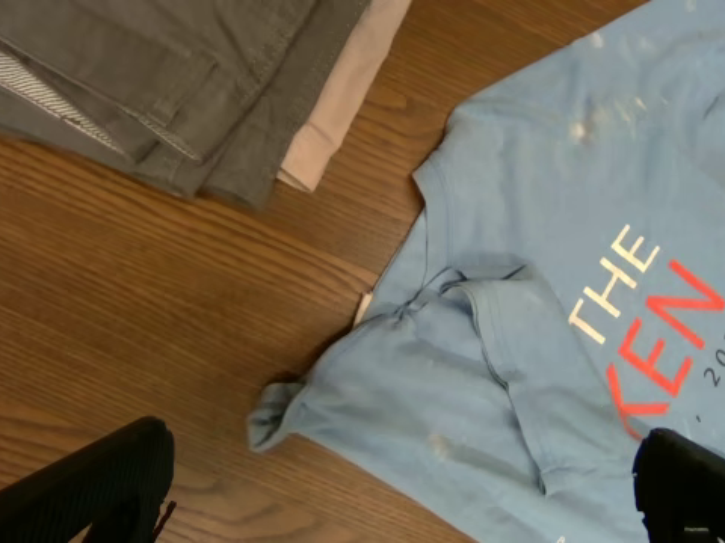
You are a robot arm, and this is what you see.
Roughly how far is the surface at 663,175 from the surface at 698,332 in the actual scene (centimetres)? Roughly is fine.
Answer: roughly 12 centimeters
What is the direct line distance between the surface at 369,418 and the surface at 577,121 (centimetres)? Roughly is fine.
Answer: roughly 26 centimeters
How far is the surface at 577,121 from me, looking through this camera (centimetres)? Roughly is fine.
Answer: Depth: 35 centimeters.
Judging from the image, how far is the surface at 278,319 from the surface at 565,329 (centimetres)? Roughly is fine.
Answer: Estimated: 20 centimeters.
What's the z-distance of the surface at 278,319 from the camera (centimetres)? Roughly is fine.
Answer: Maybe 33 centimeters.
